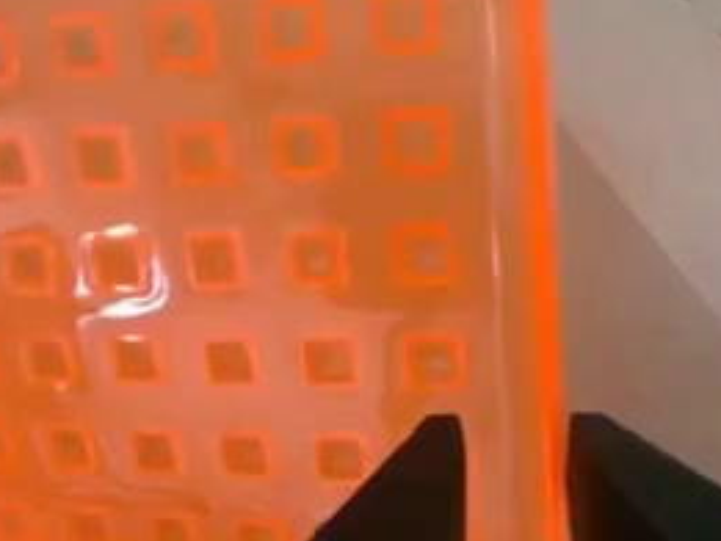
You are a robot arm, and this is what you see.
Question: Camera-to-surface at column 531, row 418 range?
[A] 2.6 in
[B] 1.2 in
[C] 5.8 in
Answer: C

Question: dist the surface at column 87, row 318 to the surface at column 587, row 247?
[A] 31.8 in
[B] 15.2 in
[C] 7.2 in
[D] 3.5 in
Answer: D

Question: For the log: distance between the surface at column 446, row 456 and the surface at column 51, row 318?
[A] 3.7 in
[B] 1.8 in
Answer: A

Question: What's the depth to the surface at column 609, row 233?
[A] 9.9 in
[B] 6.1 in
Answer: B

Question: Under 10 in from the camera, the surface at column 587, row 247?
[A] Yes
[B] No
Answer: A

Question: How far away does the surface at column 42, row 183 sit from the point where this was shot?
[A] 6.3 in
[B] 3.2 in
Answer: A

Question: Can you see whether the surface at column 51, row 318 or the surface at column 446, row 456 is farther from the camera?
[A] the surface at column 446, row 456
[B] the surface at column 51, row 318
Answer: B

